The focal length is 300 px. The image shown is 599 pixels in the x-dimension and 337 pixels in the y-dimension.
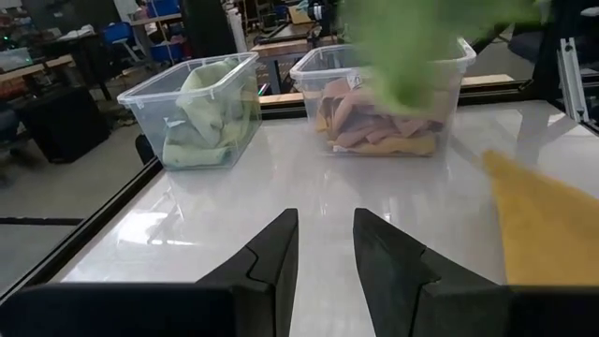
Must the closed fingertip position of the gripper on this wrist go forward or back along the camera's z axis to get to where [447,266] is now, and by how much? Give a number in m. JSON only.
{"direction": "back", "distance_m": 0.044}

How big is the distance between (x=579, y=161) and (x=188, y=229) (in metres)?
0.54

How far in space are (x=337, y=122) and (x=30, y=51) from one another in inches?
164.91

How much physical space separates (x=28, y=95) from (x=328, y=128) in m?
4.05

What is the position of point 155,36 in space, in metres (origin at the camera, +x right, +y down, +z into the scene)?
(-2.005, -1.864, 4.135)

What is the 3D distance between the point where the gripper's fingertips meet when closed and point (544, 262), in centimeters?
26.6

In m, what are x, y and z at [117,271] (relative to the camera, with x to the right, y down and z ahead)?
(-0.226, 0.122, 0.369)

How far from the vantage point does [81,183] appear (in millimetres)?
2617

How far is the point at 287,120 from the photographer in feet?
2.26

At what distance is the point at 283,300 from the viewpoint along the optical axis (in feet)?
0.22

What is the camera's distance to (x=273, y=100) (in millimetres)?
773

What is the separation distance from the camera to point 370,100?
0.45 meters

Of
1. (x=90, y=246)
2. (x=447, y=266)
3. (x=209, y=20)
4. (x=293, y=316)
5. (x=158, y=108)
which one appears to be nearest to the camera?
(x=447, y=266)

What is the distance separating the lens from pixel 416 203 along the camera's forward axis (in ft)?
1.27

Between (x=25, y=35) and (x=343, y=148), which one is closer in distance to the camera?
(x=343, y=148)

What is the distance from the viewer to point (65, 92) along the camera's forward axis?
10.066 feet

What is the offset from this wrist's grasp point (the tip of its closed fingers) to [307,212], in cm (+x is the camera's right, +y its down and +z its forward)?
(-0.2, 3.5, 30.0)

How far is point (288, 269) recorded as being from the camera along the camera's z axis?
0.07m

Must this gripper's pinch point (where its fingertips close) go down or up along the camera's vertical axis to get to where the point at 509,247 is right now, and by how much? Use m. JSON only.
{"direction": "down", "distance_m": 0.055}

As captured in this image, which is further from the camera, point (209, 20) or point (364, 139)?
point (209, 20)

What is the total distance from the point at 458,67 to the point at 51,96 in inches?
150.22

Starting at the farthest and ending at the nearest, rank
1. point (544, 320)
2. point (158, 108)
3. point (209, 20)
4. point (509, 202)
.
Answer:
1. point (209, 20)
2. point (158, 108)
3. point (509, 202)
4. point (544, 320)

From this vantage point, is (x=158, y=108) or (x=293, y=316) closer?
(x=293, y=316)

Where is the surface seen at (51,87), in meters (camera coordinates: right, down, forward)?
(-2.793, -0.937, 3.341)

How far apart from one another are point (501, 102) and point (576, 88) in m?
0.11

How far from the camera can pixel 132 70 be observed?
14.552 feet

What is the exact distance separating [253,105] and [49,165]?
3.49 meters
